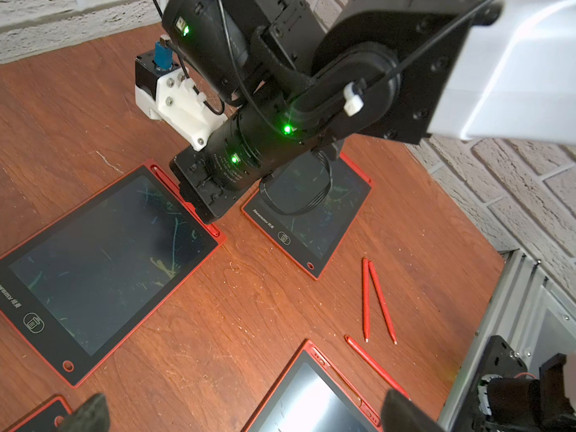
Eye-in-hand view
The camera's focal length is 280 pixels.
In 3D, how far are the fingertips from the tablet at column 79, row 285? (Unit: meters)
roughly 0.269 m
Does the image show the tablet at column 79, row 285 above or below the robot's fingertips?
In the image, the tablet at column 79, row 285 is above the robot's fingertips.
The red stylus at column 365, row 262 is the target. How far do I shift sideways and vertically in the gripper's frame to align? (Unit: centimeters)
It's 17.6 cm right and 12.7 cm down in the gripper's frame.
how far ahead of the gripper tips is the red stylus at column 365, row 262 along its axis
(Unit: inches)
Something like 11.7 in.
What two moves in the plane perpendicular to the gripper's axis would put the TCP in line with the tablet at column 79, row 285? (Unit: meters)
Aligning the claw with the tablet at column 79, row 285 in the end effector's frame takes 0.180 m left and 0.084 m down.
